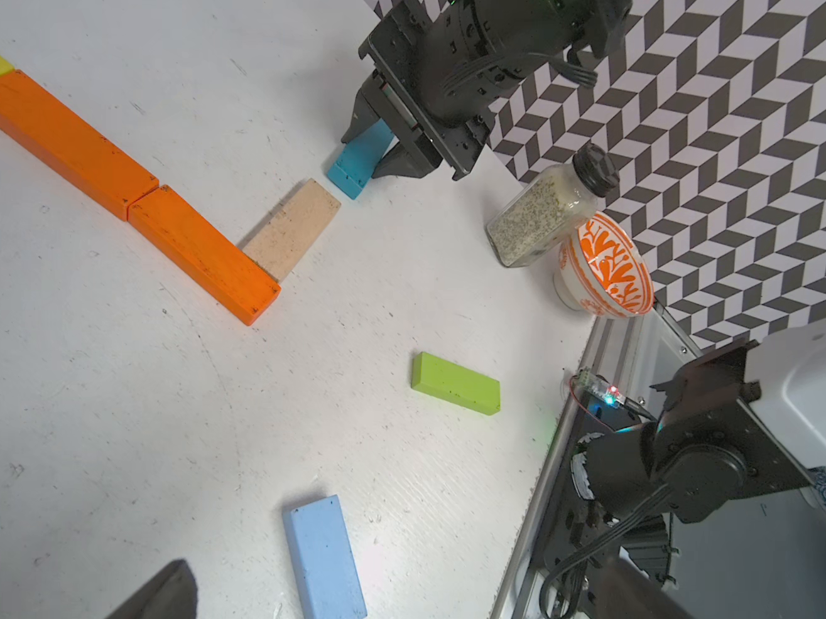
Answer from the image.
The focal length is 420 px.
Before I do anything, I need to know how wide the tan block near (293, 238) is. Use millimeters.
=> about 31 millimeters
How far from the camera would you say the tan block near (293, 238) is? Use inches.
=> about 11 inches
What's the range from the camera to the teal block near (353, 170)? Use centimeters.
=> about 34 centimeters
